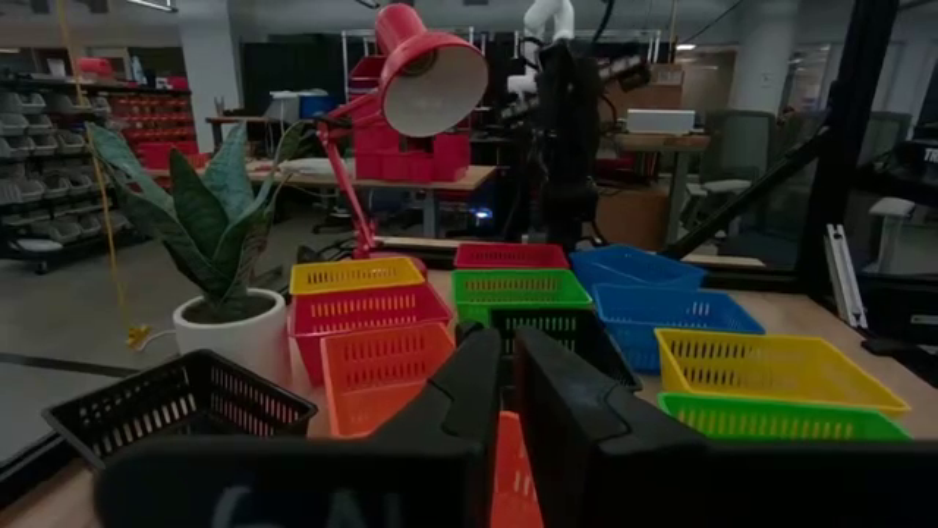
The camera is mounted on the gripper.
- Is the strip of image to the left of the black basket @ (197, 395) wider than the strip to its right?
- No
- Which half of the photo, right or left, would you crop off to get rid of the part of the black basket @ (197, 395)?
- Left
